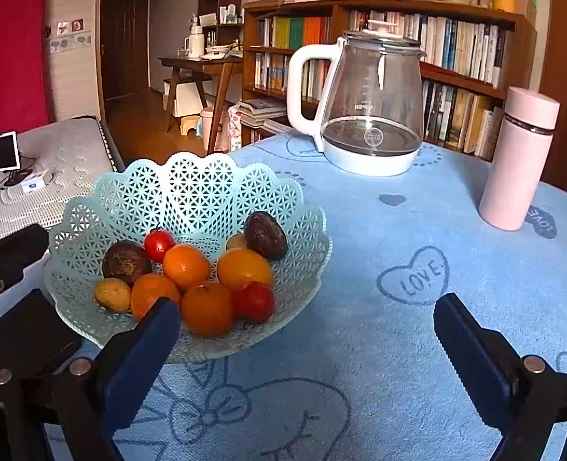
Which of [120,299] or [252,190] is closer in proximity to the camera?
[120,299]

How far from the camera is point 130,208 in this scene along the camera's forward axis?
27.6 cm

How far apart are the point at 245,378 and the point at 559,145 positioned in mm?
1234

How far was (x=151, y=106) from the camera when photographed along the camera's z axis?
3897 mm

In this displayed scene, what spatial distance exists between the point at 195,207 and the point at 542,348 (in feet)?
1.11

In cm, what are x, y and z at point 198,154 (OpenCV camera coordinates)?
(-68.6, -60.0, 245.1)

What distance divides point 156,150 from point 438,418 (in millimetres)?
2783

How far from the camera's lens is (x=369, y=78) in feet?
1.18

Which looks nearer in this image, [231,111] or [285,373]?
[285,373]

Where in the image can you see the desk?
(466, 306)

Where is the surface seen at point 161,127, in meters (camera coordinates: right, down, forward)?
(-1.313, -1.066, 3.091)

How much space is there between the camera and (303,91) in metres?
1.62

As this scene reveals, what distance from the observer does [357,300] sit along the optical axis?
24.0cm

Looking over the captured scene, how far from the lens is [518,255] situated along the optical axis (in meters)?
0.27

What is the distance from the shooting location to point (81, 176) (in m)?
1.15

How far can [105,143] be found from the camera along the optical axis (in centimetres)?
155.8

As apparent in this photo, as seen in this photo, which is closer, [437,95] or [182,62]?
[437,95]

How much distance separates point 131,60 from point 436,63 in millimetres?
5326
